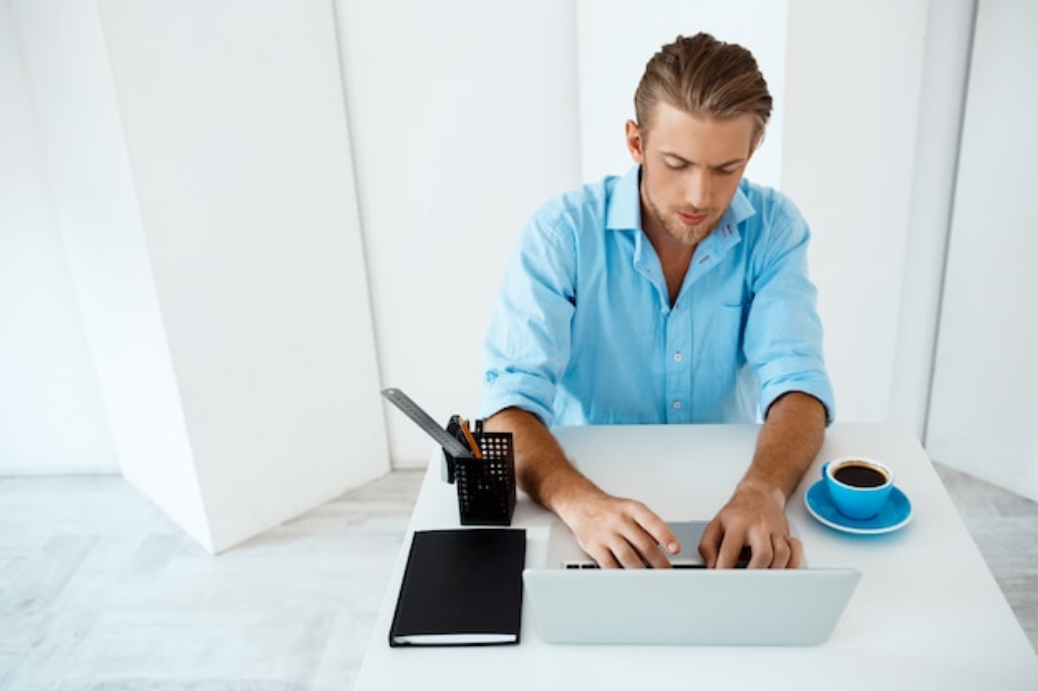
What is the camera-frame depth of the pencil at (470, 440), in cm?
122.5
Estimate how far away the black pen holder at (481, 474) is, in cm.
123.0
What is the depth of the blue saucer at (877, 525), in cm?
121.5
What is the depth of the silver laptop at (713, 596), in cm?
96.6
